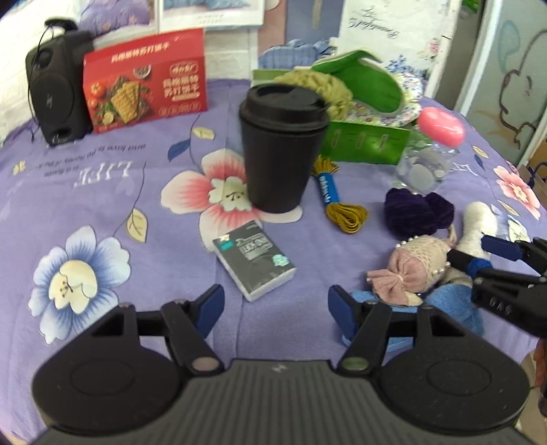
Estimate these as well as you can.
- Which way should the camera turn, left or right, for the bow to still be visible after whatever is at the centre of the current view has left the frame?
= right
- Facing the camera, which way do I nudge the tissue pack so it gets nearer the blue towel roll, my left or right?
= left
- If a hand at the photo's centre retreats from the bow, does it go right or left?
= left
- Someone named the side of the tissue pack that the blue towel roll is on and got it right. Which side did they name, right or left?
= right
